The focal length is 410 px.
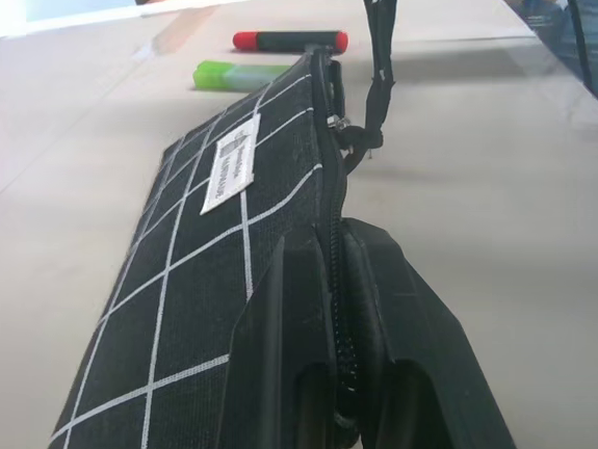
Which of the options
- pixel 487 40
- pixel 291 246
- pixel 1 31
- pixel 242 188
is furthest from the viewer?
pixel 1 31

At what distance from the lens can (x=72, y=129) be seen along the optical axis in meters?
0.398

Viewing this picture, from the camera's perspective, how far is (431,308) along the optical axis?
2.55 inches

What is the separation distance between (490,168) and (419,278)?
0.643 ft

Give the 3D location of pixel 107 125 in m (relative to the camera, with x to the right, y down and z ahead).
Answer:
(-0.185, -0.096, 0.390)

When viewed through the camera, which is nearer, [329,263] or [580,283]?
[329,263]

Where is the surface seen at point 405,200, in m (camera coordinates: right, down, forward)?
(0.059, -0.014, 0.229)

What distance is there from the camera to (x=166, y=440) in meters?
0.109

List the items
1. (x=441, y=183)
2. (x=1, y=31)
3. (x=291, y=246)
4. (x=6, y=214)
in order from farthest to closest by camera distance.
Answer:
(x=1, y=31) → (x=6, y=214) → (x=441, y=183) → (x=291, y=246)

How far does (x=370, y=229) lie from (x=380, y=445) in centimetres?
4.1

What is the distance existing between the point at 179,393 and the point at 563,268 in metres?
0.165

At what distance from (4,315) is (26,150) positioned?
0.739 ft

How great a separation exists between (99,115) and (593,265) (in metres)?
0.426

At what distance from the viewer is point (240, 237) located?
0.138m

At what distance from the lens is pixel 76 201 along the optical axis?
0.972ft

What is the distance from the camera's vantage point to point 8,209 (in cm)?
30.7

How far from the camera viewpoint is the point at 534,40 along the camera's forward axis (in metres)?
0.365

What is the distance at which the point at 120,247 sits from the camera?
24.5 centimetres

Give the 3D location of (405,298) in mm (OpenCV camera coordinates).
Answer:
(17, 12, 65)

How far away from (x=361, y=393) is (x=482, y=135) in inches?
9.66

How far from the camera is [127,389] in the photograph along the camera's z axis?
136 millimetres

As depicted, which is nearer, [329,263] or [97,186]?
[329,263]

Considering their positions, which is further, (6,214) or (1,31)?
(1,31)
